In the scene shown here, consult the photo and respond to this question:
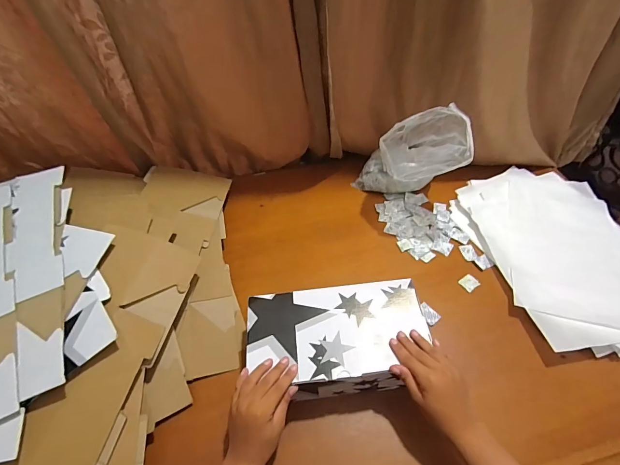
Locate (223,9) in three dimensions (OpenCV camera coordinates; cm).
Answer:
(-14.2, -36.8, 55.9)

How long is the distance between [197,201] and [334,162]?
1.275 feet

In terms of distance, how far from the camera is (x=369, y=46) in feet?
2.049

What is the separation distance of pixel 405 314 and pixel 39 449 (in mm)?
524

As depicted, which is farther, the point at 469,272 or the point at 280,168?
the point at 280,168

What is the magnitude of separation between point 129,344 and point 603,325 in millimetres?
768

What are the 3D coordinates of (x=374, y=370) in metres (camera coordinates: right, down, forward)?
(0.092, 0.196, 0.481)

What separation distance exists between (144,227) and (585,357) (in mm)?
806

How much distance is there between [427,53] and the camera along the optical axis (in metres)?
0.642

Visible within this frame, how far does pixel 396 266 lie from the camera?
2.311 feet

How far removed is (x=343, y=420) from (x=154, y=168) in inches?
26.26

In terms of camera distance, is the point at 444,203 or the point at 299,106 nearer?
the point at 299,106

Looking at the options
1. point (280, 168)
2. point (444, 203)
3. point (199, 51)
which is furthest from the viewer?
point (280, 168)

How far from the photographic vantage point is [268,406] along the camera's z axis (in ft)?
1.480

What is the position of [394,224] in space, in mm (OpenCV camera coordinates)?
(195, -19, 765)

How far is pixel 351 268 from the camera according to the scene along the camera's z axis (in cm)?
70.8

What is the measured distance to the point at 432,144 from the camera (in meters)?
0.720

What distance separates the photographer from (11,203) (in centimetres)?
61.0

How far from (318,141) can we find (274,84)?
17.3 cm

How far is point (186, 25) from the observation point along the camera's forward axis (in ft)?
1.829

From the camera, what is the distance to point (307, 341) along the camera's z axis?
20.44 inches

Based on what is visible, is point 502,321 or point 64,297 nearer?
point 64,297

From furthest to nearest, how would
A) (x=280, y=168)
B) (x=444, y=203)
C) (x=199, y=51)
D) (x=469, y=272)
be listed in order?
1. (x=280, y=168)
2. (x=444, y=203)
3. (x=469, y=272)
4. (x=199, y=51)
